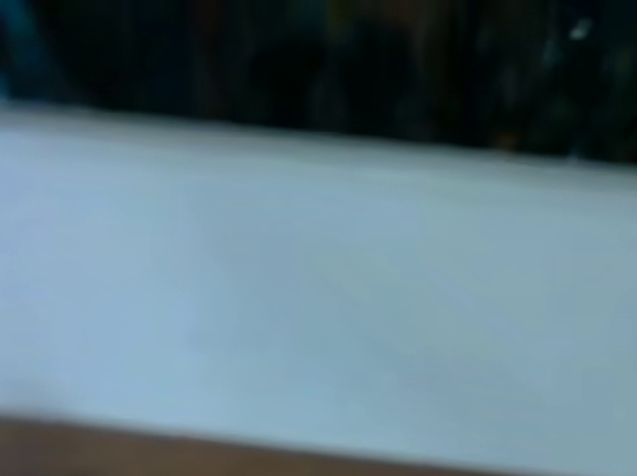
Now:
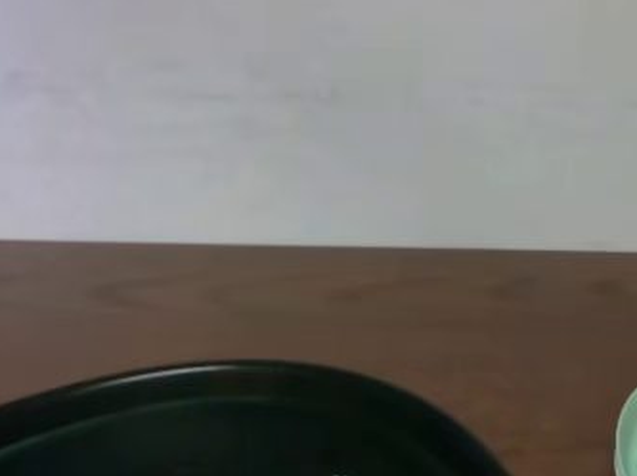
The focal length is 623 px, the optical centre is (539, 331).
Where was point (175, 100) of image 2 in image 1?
[314, 366]
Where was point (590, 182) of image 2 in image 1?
[616, 441]
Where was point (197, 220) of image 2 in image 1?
[315, 441]
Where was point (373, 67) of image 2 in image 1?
[460, 357]
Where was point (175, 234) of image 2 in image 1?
[297, 448]
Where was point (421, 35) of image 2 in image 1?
[498, 340]
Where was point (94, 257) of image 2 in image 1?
[238, 465]
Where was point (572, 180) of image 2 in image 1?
[603, 439]
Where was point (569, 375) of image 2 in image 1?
out of view
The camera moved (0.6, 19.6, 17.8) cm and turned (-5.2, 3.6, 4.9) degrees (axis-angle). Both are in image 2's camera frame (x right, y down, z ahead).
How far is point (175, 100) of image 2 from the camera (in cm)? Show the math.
Same point in image 1: (314, 366)
Lens distortion: small
With the camera's turn undone = (314, 366) rotated by (5.2, -3.6, -4.9) degrees = (271, 331)
Disparity in y = 331 - 100 = 231 px
Pixels from centre = 331 - 331 = 0 px
Depth = (focal length × move down - pixels from centre × move ahead) / disparity = (623 × 19.6 - 0 × 17.8) / 231 = (12210.8 - 0) / 231 = 12210.8 / 231 = 52.9 cm
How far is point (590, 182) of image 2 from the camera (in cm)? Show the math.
Same point in image 1: (616, 441)
Lens distortion: small
With the camera's turn undone = (616, 441) rotated by (5.2, -3.6, -4.9) degrees = (582, 378)
Disparity in y = 378 - 182 = 196 px
Pixels from centre = 378 - 331 = 47 px
Depth = (focal length × move down - pixels from centre × move ahead) / disparity = (623 × 19.6 - 47 × 17.8) / 196 = (12210.8 - 836.6) / 196 = 11374.2 / 196 = 58.0 cm
